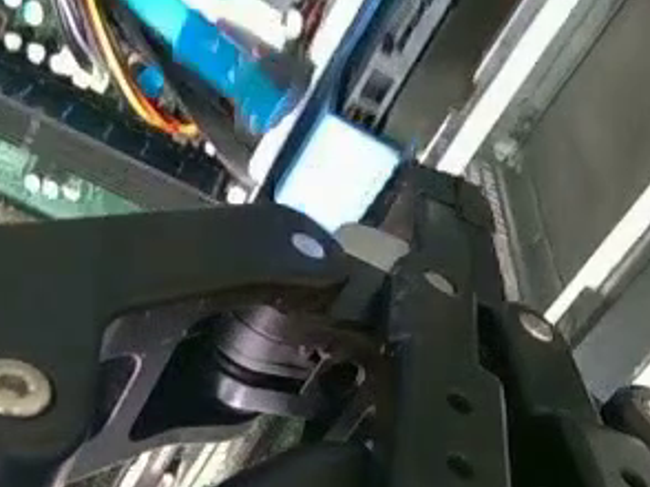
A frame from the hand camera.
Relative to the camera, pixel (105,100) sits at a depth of 33 cm.
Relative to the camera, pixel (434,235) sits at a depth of 13 cm.
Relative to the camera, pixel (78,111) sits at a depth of 33 cm.
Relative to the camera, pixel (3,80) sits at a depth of 33 cm.
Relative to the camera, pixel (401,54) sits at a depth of 19 cm.
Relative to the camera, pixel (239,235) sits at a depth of 11 cm.
